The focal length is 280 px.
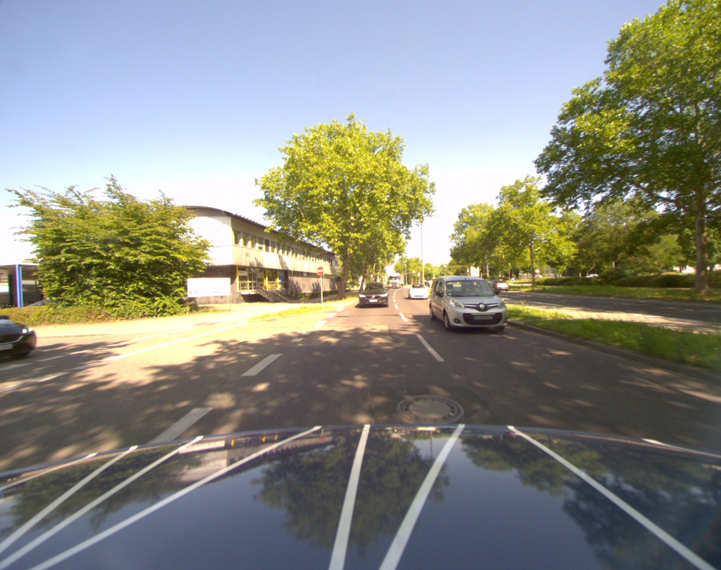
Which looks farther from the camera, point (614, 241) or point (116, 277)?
point (614, 241)

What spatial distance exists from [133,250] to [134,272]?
1423 millimetres

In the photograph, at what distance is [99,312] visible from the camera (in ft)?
53.9

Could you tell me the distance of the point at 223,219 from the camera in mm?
27267

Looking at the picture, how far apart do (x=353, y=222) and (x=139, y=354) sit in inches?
684

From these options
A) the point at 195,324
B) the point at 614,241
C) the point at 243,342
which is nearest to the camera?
the point at 243,342

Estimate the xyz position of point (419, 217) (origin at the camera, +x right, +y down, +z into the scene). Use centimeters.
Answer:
(599, -675, 2791)

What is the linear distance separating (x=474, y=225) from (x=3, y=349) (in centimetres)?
6075

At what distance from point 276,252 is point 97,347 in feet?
91.6

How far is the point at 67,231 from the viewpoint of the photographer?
15.0 m

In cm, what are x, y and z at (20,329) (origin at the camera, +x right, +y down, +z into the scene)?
(-853, 112, 726)

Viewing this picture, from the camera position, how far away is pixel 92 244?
49.3 ft

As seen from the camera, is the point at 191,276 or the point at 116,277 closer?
the point at 116,277

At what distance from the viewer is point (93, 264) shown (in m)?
15.6

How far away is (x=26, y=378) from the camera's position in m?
5.78

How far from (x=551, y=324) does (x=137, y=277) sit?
2041cm

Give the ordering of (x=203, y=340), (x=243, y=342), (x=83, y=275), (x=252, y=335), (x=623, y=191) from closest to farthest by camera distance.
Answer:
(x=243, y=342) < (x=203, y=340) < (x=252, y=335) < (x=83, y=275) < (x=623, y=191)

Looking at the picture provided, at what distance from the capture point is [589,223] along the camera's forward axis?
36.6m

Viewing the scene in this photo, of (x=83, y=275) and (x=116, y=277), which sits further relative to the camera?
(x=83, y=275)

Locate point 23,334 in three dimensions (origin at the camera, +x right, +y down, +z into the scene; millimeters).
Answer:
(-8298, 1234, 7126)

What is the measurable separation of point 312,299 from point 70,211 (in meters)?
20.6

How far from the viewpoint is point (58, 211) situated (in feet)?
55.3

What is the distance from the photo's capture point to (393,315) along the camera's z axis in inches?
475
